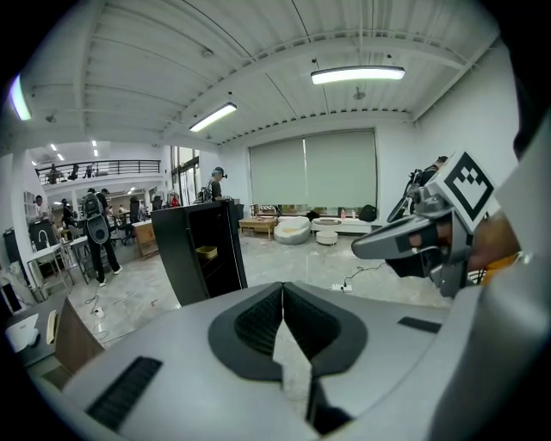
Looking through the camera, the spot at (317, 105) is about 2.14 m away.
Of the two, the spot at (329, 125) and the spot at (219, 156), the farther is the spot at (219, 156).
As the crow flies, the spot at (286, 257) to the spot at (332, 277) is 0.85 m.
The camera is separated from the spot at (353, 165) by 2.74 m.
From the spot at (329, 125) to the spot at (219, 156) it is 3.55 m.
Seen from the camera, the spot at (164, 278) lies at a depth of 1.52 m.
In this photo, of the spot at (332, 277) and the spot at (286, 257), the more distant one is the spot at (286, 257).
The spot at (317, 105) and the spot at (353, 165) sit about 1.59 m from each other.
